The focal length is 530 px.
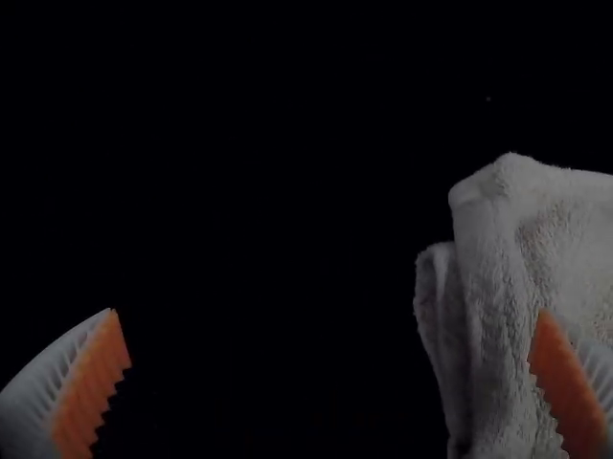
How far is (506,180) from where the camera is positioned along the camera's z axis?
180mm

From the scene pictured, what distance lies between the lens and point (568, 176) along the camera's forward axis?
0.619 ft

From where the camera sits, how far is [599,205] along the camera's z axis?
0.612 feet

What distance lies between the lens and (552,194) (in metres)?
0.18

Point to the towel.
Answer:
(508, 287)

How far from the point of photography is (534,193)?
0.599 ft

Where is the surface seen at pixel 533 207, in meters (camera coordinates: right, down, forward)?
(0.073, -0.011, 0.182)

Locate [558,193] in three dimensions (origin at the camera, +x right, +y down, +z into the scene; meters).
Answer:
(0.086, -0.017, 0.185)

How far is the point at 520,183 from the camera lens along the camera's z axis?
181mm

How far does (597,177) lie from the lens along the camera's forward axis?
19.1 cm

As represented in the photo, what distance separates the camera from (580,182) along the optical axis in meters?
0.19
